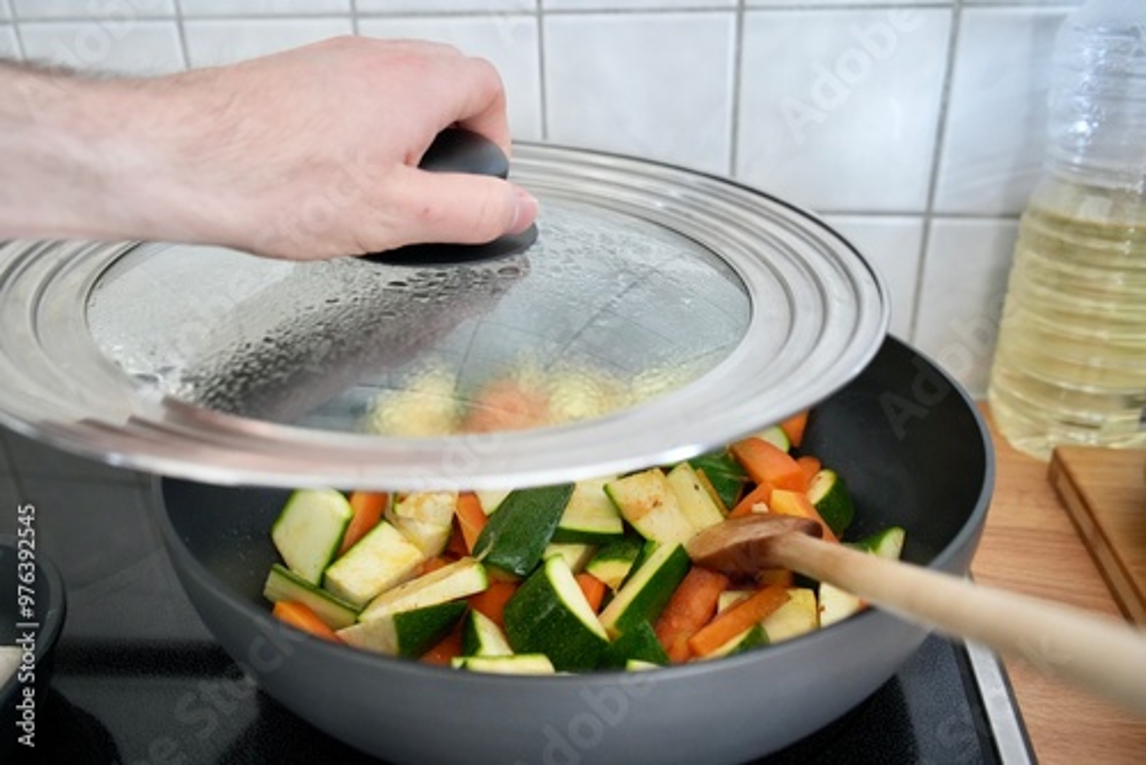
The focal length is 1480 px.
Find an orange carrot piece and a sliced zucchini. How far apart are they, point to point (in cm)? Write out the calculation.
Orange carrot piece: pixel (736, 619), depth ≈ 45.7 cm
Sliced zucchini: pixel (429, 589), depth ≈ 46.6 cm
Gap in the image plane ≈ 9.6 cm
Depth gap = 46.6 − 45.7 = 0.9 cm
Distance = √(gap in the image plane² + depth gap²) = √(9.6² + 0.9²) = 9.6 cm
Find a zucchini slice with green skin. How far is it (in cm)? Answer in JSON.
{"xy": [406, 628], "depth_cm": 45.0}
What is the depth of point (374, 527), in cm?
50.1
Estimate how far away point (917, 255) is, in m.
0.616
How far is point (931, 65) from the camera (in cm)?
57.7
